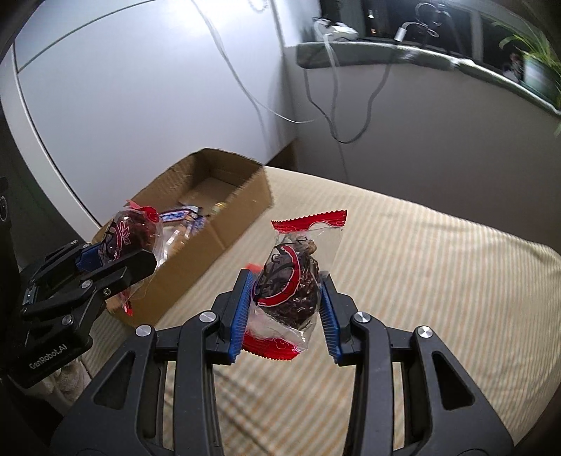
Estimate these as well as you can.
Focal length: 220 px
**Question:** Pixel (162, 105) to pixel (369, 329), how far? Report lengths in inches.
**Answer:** 16.9

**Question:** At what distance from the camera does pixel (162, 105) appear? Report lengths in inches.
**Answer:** 12.2

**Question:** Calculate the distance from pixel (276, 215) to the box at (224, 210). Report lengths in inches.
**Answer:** 3.2

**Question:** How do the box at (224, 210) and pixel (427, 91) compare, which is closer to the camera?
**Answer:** box at (224, 210)

